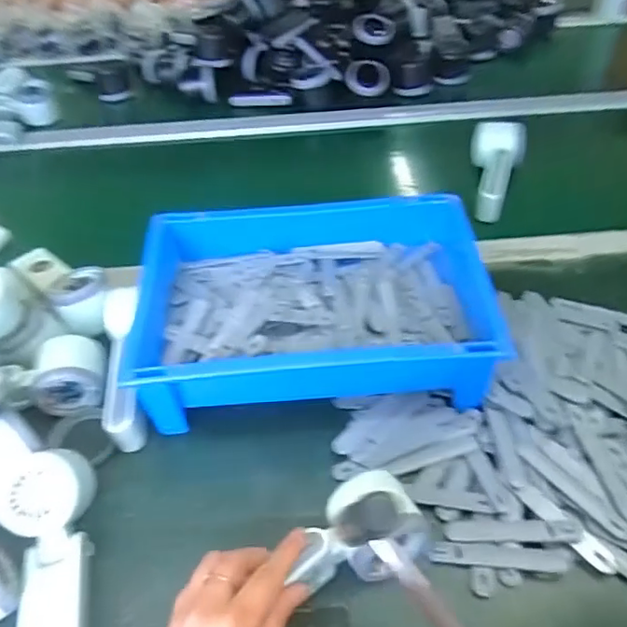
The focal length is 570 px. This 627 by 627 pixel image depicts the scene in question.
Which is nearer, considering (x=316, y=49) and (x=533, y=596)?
(x=533, y=596)

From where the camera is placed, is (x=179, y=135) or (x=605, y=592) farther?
(x=179, y=135)

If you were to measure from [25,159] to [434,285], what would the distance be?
2.676ft

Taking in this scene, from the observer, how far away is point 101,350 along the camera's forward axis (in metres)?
0.536

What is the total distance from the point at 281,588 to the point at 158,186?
0.961m

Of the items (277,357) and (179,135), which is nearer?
(277,357)

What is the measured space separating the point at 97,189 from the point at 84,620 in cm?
89.0

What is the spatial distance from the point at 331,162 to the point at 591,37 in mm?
522

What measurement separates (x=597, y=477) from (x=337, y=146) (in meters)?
0.844

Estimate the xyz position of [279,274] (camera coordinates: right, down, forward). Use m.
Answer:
(-0.033, -0.038, 0.555)

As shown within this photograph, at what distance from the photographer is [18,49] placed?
114.6cm

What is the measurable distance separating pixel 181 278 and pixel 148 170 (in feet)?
2.096

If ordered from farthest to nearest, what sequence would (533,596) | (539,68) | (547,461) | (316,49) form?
(539,68), (316,49), (547,461), (533,596)

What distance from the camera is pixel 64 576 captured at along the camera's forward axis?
1.310ft

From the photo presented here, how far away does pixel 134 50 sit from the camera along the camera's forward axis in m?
1.053

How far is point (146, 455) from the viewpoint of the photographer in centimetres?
49.6

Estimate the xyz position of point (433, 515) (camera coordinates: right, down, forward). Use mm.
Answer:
(91, 153, 434)

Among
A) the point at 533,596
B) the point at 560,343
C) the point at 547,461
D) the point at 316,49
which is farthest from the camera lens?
the point at 316,49

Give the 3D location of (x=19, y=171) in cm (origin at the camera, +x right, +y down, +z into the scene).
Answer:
(-52.4, -25.3, 101.6)

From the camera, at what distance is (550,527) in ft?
1.353

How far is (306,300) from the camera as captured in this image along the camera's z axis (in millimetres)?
517

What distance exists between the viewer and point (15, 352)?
0.520 metres

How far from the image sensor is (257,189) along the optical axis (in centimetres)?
120.8
